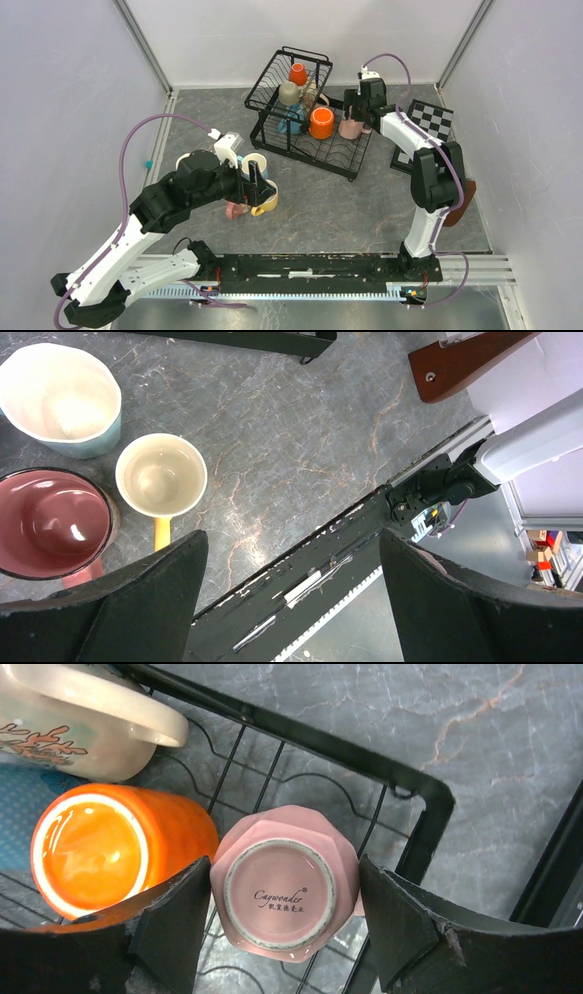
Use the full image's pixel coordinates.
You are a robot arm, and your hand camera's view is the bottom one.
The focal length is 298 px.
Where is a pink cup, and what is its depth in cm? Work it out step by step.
Location: (281, 895)
Edges: (266, 810), (307, 958)
Span in the image = sqrt((307 - 266)^2 + (958 - 810)^2) = 154 px
Actual span: about 6.6 cm
Distance = focal length * actual span / span in the image = 298 * 6.6 / 154 = 12.8 cm
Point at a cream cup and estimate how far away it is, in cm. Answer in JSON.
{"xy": [75, 730], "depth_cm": 17.9}
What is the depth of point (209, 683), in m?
0.273
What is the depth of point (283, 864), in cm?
12.4
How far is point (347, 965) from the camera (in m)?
0.258
